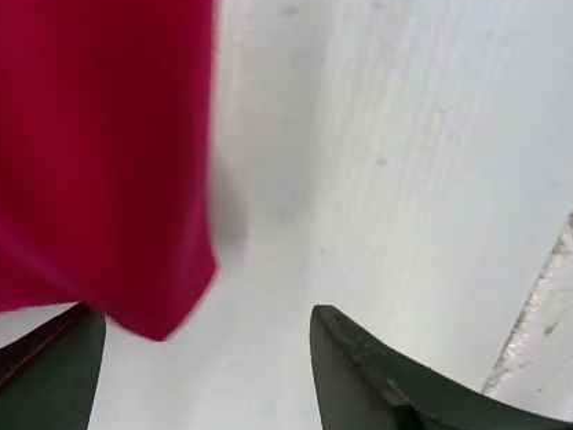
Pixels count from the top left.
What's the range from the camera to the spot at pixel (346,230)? around 187 millimeters
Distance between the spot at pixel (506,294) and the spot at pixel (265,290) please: around 127 millimeters
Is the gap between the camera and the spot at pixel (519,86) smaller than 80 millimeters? no
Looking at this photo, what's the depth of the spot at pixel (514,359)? around 286 millimeters
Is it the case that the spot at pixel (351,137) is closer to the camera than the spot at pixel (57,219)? no
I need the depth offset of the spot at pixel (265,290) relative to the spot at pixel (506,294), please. around -69 millimeters
